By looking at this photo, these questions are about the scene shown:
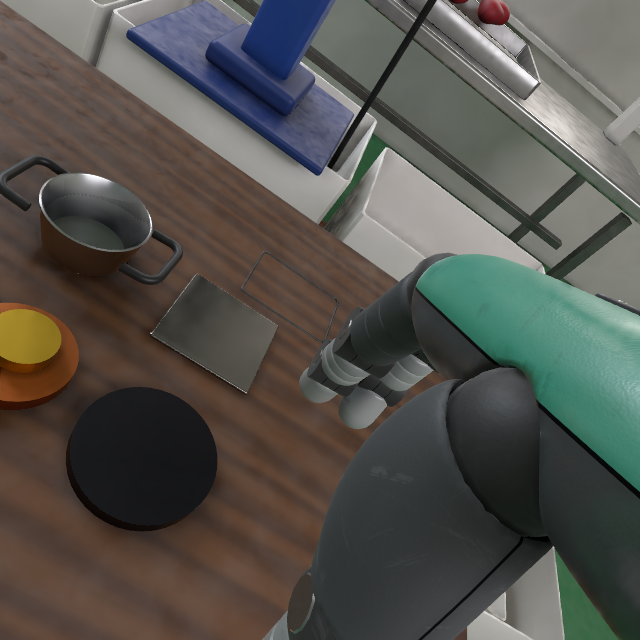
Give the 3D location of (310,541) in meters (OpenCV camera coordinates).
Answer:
(-0.009, 0.213, 0.516)

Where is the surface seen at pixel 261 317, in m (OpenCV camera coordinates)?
(-0.072, -0.003, 0.658)

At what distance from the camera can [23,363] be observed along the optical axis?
0.439 m

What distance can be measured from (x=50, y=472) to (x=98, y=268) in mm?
212

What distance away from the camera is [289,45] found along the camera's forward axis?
1.156 m

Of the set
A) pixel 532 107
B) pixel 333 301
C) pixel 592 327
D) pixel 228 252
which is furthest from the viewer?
pixel 532 107

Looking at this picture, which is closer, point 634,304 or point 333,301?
point 333,301

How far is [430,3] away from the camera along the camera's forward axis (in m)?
1.076

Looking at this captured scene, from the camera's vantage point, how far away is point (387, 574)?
9.9 cm

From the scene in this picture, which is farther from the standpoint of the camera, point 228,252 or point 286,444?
point 228,252

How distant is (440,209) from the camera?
5.193 ft

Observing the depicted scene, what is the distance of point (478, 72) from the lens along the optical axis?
1.887 meters

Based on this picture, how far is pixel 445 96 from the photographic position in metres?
3.253

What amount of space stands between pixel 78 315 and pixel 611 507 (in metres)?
0.533

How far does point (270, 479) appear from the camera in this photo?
0.533m

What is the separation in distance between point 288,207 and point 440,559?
31.16 inches

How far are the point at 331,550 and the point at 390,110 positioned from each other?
2.542 metres

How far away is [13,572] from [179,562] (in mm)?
120

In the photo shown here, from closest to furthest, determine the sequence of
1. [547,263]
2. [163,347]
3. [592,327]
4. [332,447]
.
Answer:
1. [592,327]
2. [163,347]
3. [332,447]
4. [547,263]

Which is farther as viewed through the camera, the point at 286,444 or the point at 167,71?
the point at 167,71

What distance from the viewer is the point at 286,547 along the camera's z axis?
1.636 feet

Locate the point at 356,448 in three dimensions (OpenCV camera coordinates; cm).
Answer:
(4.2, 14.8, 62.1)

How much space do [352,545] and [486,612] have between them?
140.2 centimetres
